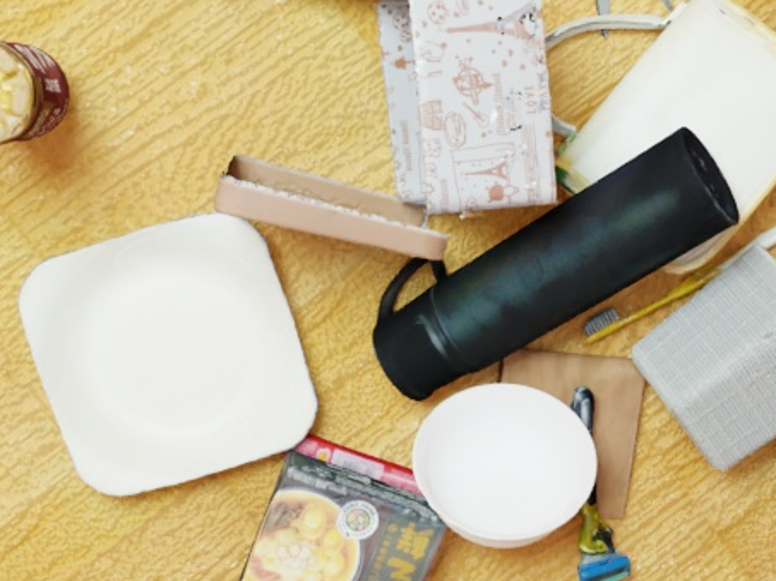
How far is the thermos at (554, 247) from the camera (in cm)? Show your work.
Edge pixels: (374, 352), (723, 176)
Physical span across the view ≈ 24.7 cm
Apparent span = sqrt((723 - 374)^2 + (352 - 176)^2) = 391 px
Focal length ≈ 1570 px
Distance = focal length * physical span / apparent span = 1570 * 24.7 / 391 = 99.2 cm
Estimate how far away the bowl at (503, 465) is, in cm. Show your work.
Edge pixels: (410, 464), (596, 464)
Physical span across the view ≈ 12.2 cm
Apparent span = 596 - 410 = 186 px
Distance = focal length * physical span / apparent span = 1570 * 12.2 / 186 = 103.0 cm
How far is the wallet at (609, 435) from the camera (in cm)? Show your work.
Edge pixels: (507, 356), (623, 516)
Physical span across the view ≈ 13.5 cm
Apparent span = sqrt((623 - 507)^2 + (516 - 356)^2) = 198 px
Distance = focal length * physical span / apparent span = 1570 * 13.5 / 198 = 107.0 cm
